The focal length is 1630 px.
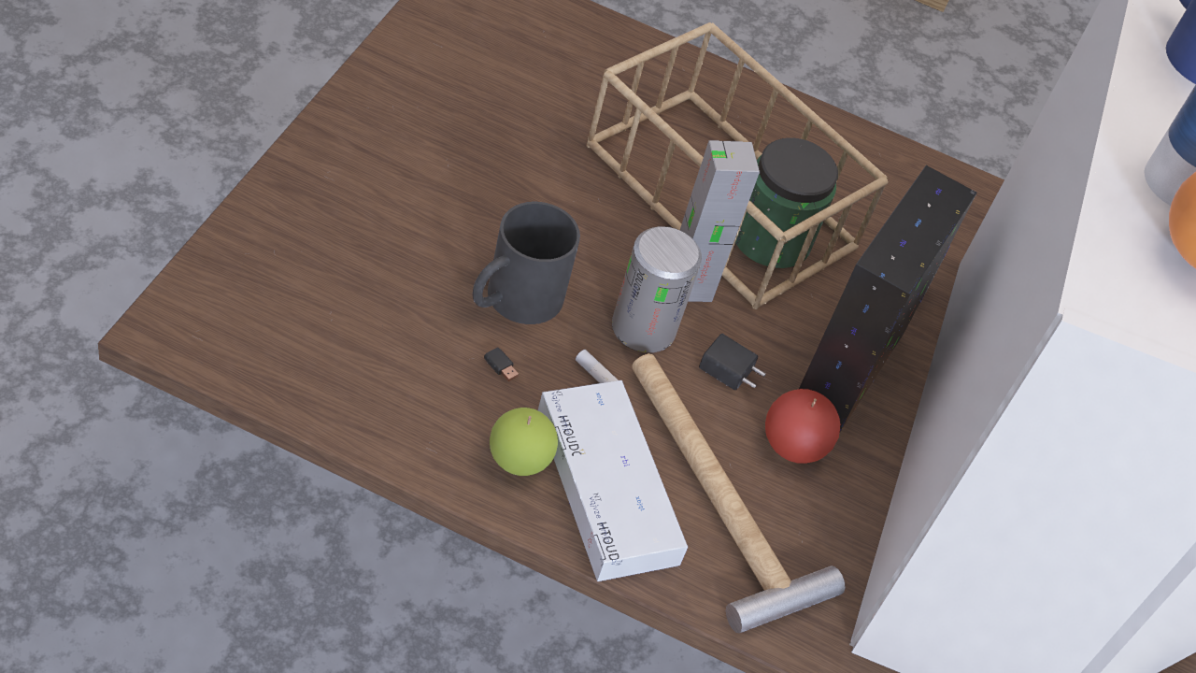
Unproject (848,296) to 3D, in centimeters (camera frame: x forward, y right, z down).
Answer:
(148.2, 22.8, -3.6)

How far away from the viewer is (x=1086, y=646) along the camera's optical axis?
4.376 ft

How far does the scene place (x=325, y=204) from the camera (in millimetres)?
1673

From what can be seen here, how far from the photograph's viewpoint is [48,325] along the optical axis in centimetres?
226.7

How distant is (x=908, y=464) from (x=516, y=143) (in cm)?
55.6

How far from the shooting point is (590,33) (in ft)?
6.279

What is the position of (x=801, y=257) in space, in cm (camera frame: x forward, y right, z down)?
(167.8, 20.9, -8.1)

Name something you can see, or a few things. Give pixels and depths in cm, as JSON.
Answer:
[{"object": "plug", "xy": [501, 364], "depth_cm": 157.5}, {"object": "mug", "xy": [526, 277], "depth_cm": 156.8}]

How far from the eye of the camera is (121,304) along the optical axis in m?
2.312

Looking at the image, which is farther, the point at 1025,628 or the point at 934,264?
the point at 934,264

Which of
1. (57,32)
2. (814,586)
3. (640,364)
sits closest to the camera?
(814,586)

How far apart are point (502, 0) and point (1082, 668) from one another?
3.337ft

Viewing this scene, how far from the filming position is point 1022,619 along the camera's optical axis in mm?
1337

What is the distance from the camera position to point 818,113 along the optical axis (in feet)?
6.227

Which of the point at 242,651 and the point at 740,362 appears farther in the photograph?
the point at 242,651

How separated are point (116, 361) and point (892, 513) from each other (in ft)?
2.423

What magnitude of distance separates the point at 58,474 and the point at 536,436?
0.923 metres

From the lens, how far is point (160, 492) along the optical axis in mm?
2136
